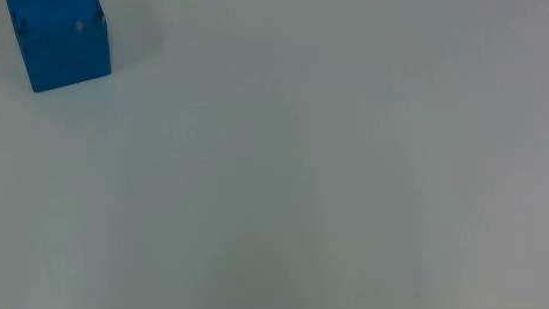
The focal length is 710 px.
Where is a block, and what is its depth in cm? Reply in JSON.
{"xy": [56, 25], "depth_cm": 38.6}
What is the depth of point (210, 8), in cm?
45.4
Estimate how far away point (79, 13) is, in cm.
38.9
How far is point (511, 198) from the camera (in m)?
0.406
